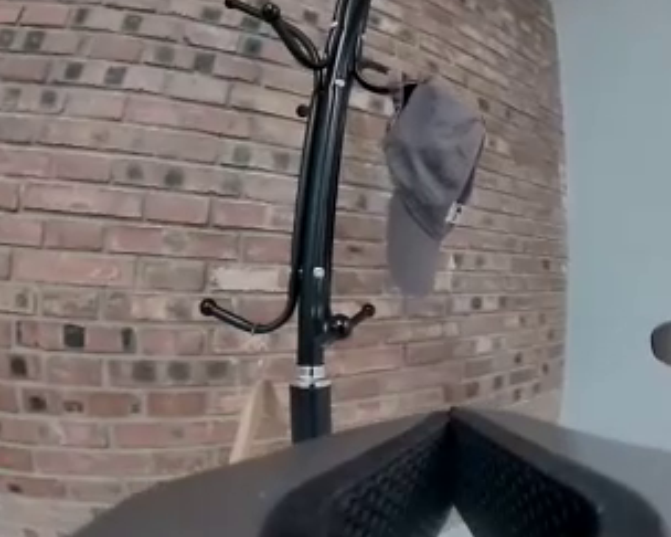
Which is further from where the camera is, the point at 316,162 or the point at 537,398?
the point at 537,398

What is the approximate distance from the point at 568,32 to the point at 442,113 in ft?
4.282

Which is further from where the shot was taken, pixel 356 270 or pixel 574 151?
pixel 574 151

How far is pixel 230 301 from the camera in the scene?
68.4 cm

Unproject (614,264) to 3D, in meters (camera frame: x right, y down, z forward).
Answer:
(0.899, -0.002, 0.838)

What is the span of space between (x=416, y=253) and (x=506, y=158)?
2.425 feet

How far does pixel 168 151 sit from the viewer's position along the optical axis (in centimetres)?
64.4

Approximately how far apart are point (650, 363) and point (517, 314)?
18.38 inches

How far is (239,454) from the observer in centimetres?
36.9

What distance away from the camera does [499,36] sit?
910 millimetres

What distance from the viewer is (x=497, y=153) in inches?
35.29

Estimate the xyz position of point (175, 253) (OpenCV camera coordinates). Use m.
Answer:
(-0.305, -0.026, 0.653)

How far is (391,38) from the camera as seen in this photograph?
777mm

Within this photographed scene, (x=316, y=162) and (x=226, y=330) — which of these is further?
(x=226, y=330)

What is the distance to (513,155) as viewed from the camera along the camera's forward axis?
0.918m

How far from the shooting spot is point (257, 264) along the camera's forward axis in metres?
0.698

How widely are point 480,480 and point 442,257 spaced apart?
0.787 meters

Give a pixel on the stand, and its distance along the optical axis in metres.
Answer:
[314, 230], 0.423 metres
